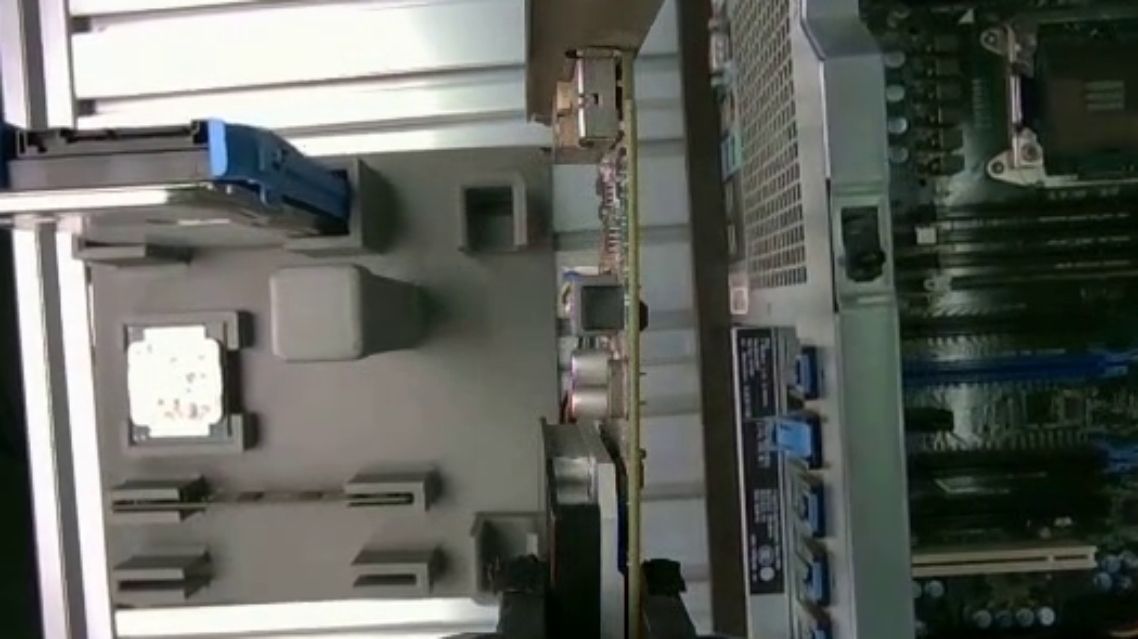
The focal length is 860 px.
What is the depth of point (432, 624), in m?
0.404
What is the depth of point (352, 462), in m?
0.398
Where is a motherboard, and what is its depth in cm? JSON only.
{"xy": [1063, 137], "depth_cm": 36.6}
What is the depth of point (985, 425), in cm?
37.2
